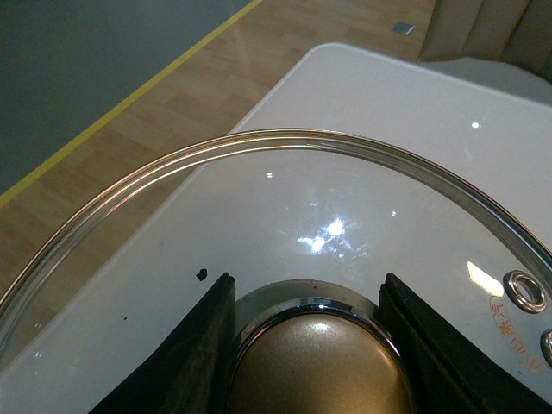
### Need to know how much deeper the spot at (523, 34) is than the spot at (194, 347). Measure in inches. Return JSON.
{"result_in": 37.0}

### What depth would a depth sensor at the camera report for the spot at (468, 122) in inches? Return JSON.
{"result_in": 19.2}

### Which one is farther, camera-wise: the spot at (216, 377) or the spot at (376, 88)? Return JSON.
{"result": "spot at (376, 88)"}

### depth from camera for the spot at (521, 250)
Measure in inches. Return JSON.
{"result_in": 5.7}

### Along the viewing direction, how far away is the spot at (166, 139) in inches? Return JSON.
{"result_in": 61.6}

